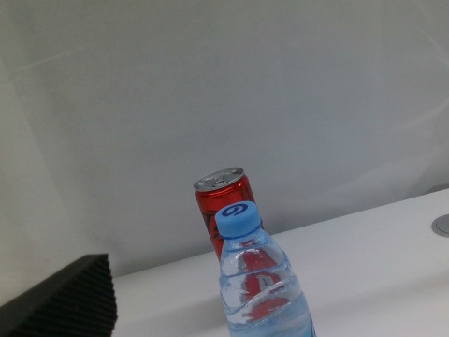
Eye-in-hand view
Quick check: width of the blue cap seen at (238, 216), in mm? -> 30 millimetres
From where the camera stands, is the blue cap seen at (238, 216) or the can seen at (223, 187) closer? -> the blue cap
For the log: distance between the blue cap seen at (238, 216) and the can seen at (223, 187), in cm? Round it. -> 12 centimetres
